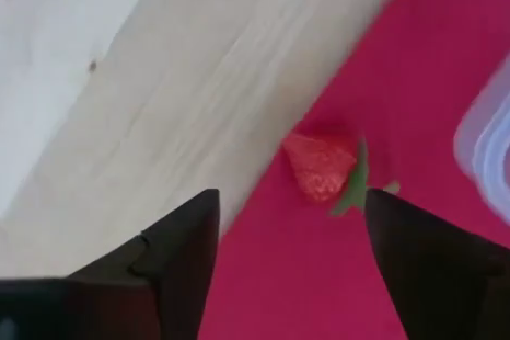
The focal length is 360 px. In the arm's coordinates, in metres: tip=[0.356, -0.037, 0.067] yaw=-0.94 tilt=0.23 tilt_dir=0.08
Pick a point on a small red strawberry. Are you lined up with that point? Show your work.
Small red strawberry: pixel (323, 168)
Where the gripper would land: (266, 163)
Gap right in the image ≈ 0.024 m
Gap up in the image ≈ 0.000 m
Image right, in the arm's axes = (cos(yaw), sin(yaw)) = (cos(-0.94), sin(-0.94)) = (0.590, -0.808)
Image up, in the arm's axes = (-sin(yaw), cos(yaw)) = (0.808, 0.590)
Move = gap right × image right + gap up × image up = 0.024 × (0.590, -0.808) + 0.000 × (0.808, 0.590) = (0.014, -0.019) m
Target = tip + move = (0.356, -0.037) + (0.014, -0.019) = (0.370, -0.056) m
Distance to move = √(0.014² + (-0.019)²) = 0.024 m
Lined up (within 0.02 m)? 0.024 ≥ 0.02, so no
